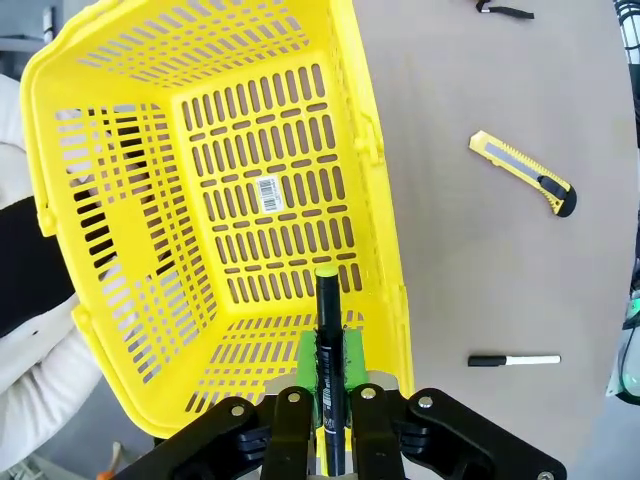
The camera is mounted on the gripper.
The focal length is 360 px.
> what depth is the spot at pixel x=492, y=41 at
~29.8 centimetres
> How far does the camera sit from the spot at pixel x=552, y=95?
~30.2 centimetres
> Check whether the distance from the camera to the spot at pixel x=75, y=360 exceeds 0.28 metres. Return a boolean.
True
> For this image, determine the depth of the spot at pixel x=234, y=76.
~34.6 centimetres
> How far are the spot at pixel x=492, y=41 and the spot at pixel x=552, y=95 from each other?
~8.6 centimetres
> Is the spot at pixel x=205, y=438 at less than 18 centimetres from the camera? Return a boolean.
True
